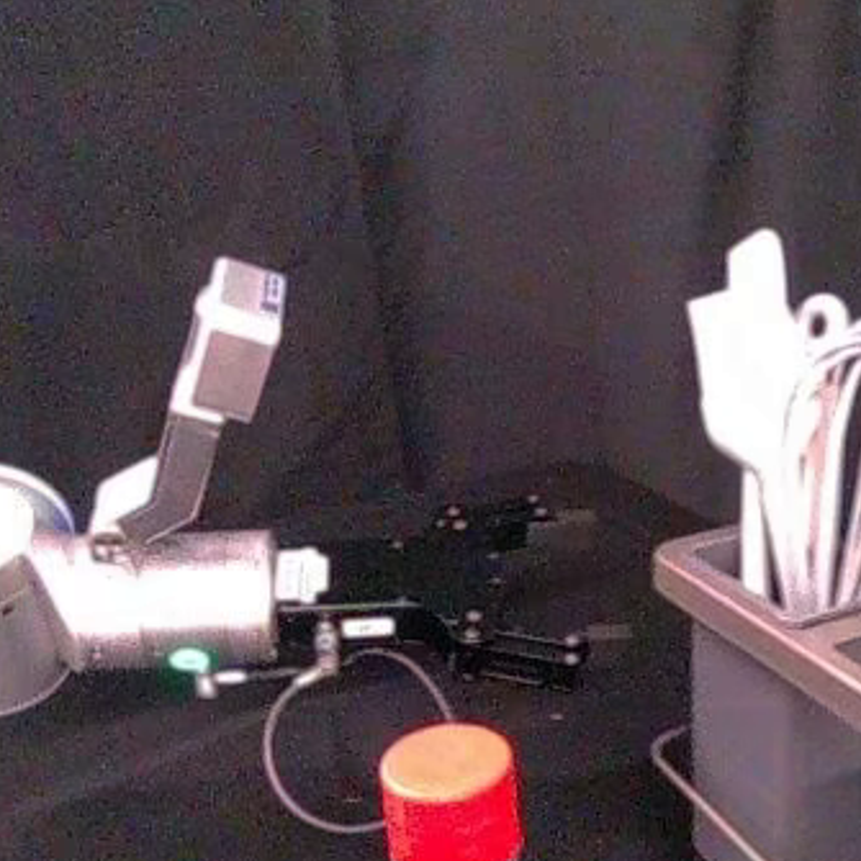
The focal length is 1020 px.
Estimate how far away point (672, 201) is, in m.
0.871
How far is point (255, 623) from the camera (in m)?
0.411
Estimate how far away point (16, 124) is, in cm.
69.0
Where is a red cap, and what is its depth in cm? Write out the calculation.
Location: (448, 774)
Opposite edges: (383, 809), (516, 797)
Apparent span = sqrt((516 - 383)**2 + (809 - 797)**2) = 134 px
True span ~ 2.8 cm
Distance from the camera = focal length * true span / apparent span = 1020 * 2.8 / 134 = 21.3 cm
